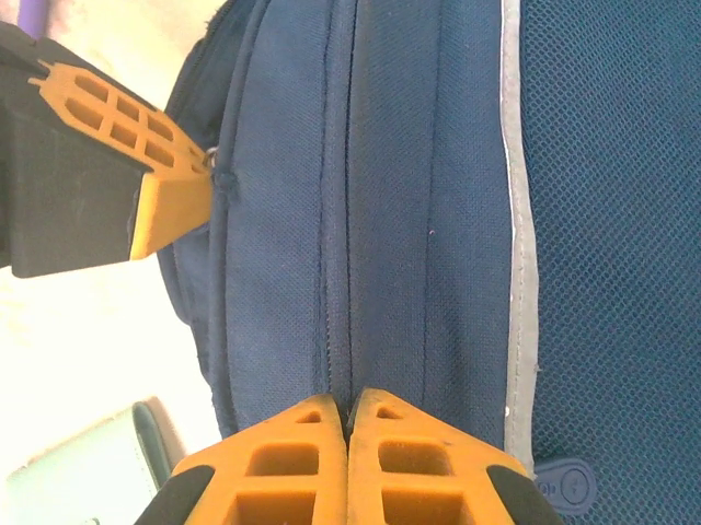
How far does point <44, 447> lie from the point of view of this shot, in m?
0.292 m or so.
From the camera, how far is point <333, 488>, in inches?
Estimated at 2.3 in.
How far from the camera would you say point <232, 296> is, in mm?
It's roughly 131 mm from the lens.
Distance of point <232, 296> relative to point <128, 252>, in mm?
Just about 44 mm.
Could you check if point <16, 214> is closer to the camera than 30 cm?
Yes
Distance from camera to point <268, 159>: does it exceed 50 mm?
Yes
